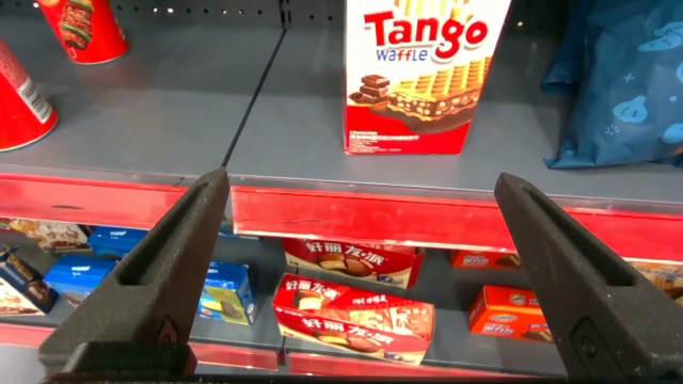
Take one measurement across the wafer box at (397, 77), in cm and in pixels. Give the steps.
Real size ≈ 10.0 cm
Endpoints: (346, 77), (486, 77)
Size in pixels = 486 − 346 = 140 px
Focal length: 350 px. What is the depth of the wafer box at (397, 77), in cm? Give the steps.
Distance = focal length × real size ÷ size in pixels = 350 × 10.0 ÷ 140 = 25.0 cm
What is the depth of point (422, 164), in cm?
29.7
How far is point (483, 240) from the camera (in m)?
0.280
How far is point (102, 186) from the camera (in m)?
0.292
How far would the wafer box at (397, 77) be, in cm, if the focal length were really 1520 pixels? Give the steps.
Distance = focal length × real size ÷ size in pixels = 1520 × 10.0 ÷ 140 = 108.6 cm
